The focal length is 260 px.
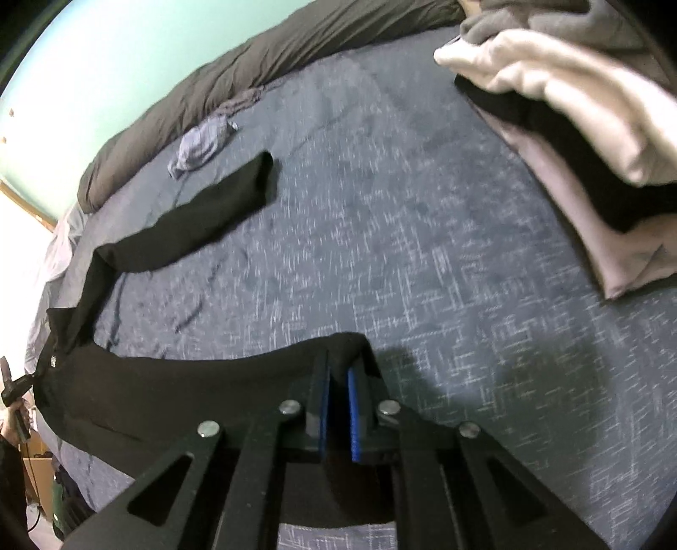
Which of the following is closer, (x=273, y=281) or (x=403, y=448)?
(x=403, y=448)

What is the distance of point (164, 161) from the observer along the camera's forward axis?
635 mm

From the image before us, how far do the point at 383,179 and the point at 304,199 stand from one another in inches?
3.42

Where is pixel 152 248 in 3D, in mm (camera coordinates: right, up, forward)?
(-296, 67, 334)

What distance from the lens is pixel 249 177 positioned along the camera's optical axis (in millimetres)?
290

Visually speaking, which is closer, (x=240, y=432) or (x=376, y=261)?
(x=240, y=432)

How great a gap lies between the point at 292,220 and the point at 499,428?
0.253 meters

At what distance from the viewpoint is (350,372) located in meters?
0.104

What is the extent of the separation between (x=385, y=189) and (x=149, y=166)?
3.130ft

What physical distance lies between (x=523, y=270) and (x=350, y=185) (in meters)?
0.181

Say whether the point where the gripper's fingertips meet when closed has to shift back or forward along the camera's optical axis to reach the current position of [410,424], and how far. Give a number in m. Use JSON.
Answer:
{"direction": "back", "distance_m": 0.057}

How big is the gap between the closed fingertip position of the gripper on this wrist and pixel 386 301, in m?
0.066

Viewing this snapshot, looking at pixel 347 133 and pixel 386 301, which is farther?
pixel 347 133

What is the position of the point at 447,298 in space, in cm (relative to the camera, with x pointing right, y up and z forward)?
(7.1, -0.5, 16.0)

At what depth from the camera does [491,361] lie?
0.422 feet

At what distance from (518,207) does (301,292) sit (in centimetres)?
19.1

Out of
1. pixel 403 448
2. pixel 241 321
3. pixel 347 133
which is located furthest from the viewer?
pixel 347 133

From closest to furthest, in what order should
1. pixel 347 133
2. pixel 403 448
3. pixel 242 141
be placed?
pixel 403 448, pixel 347 133, pixel 242 141

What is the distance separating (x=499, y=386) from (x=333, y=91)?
0.543m

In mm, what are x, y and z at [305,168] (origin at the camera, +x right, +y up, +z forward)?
(-41, 152, 297)

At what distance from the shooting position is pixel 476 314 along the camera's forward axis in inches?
5.75

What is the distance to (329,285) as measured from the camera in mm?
206

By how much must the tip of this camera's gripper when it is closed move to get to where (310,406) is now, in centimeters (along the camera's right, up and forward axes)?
(-1.1, -0.3, -4.7)

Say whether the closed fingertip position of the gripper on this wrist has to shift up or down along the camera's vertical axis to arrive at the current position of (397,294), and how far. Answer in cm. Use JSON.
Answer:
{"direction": "up", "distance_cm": 3.4}

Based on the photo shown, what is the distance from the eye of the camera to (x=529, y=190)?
0.522 ft

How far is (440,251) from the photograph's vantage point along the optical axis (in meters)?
0.177

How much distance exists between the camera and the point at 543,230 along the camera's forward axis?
144mm
